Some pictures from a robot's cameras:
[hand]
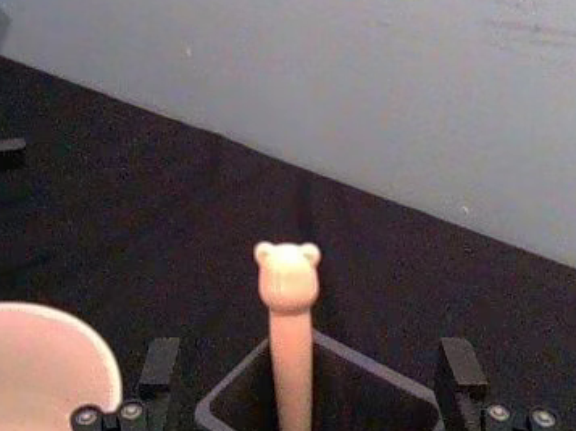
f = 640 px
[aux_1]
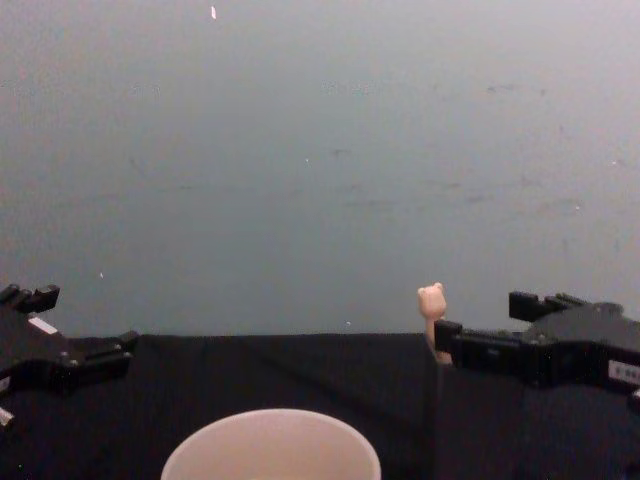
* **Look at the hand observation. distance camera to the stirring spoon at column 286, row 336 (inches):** 8
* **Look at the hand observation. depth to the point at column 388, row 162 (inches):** 20
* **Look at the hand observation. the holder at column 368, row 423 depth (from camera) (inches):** 9
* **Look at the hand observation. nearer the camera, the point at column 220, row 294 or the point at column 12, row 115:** point at column 220, row 294
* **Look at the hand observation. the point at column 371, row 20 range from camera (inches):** 18
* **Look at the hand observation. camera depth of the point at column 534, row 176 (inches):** 18
